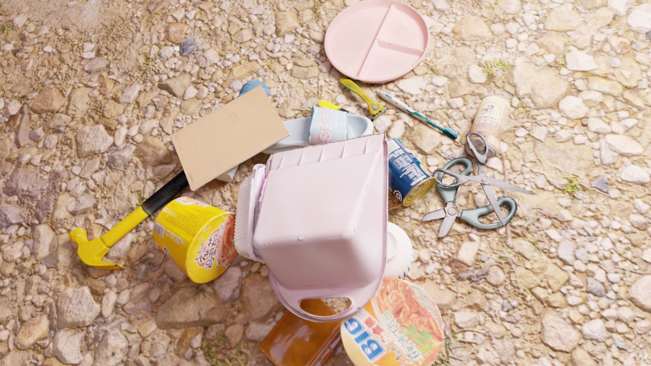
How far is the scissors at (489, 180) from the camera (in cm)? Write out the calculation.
Opposite edges: (467, 134), (533, 194)
Actual size parallel to the image plane ≈ 15.9 cm
Size in the image = sqrt((533 - 467)^2 + (194 - 134)^2) = 89 px
Focal length ≈ 470 px
Distance from the camera = focal length * actual size / size in the image = 470 * 15.9 / 89 = 84.0 cm
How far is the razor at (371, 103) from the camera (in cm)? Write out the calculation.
Opposite edges: (341, 78), (375, 118)
Actual size parallel to the image plane ≈ 11.1 cm
Size in the image = sqrt((375 - 341)^2 + (118 - 78)^2) = 52 px
Distance from the camera = focal length * actual size / size in the image = 470 * 11.1 / 52 = 100.3 cm
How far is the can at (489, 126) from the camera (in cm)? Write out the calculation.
Opposite edges: (499, 95), (479, 152)
Actual size parallel to the image plane ≈ 11.5 cm
Size in the image = sqrt((499 - 479)^2 + (152 - 95)^2) = 60 px
Distance from the camera = focal length * actual size / size in the image = 470 * 11.5 / 60 = 90.1 cm
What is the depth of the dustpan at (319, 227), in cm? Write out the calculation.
Opposite edges: (323, 144), (321, 321)
Actual size parallel to the image plane ≈ 28.5 cm
Size in the image = sqrt((323 - 321)^2 + (321 - 144)^2) = 177 px
Distance from the camera = focal length * actual size / size in the image = 470 * 28.5 / 177 = 75.7 cm
